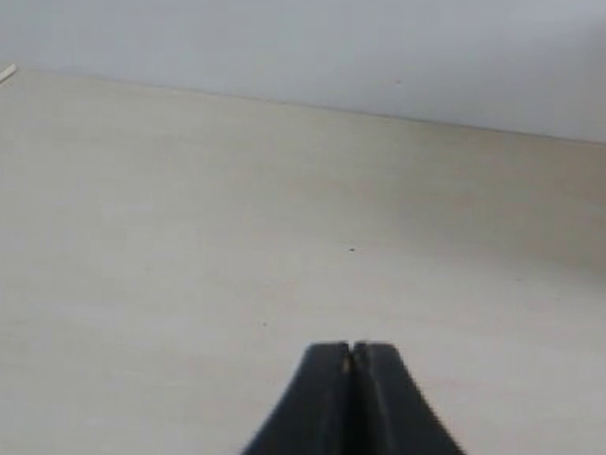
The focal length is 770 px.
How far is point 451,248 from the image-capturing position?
50.0 centimetres

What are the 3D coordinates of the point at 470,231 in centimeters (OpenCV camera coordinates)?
(11.4, 0.3, 51.9)

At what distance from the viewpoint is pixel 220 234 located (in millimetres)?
501

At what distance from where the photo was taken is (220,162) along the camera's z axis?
0.58 meters

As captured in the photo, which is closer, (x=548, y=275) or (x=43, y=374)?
(x=43, y=374)

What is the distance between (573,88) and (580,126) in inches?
1.41

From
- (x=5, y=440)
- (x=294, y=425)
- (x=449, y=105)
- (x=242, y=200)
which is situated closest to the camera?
(x=294, y=425)

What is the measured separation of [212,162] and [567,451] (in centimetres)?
33.1

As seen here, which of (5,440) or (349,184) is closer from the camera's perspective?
(5,440)

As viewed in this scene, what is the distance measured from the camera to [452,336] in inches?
16.83

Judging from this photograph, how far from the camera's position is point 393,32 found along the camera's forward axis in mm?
626

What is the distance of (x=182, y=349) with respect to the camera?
41.0 cm

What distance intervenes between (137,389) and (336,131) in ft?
1.05

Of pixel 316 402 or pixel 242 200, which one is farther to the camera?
pixel 242 200

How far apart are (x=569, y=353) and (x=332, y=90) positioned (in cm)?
33.3

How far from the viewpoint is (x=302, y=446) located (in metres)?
0.09

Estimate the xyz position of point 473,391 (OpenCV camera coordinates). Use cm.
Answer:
(8.6, 8.3, 39.2)

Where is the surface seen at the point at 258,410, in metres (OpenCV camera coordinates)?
(-0.021, 0.087, 0.377)

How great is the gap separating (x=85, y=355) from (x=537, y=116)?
0.42 meters

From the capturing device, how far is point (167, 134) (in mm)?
617

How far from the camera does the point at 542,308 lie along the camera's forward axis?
1.484ft

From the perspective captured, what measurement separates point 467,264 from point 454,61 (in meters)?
0.22

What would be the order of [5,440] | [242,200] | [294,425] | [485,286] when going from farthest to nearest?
1. [242,200]
2. [485,286]
3. [5,440]
4. [294,425]
